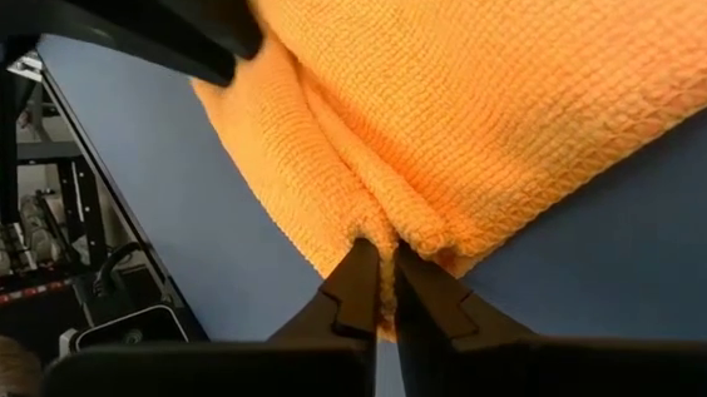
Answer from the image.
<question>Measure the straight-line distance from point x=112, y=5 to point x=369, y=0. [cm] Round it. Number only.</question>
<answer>8</answer>
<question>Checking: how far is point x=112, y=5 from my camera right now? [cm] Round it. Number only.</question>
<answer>12</answer>
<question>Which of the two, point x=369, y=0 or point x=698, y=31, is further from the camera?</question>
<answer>point x=369, y=0</answer>
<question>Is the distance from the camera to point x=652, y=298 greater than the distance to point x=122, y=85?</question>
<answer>no</answer>
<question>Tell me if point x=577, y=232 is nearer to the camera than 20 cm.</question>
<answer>yes</answer>
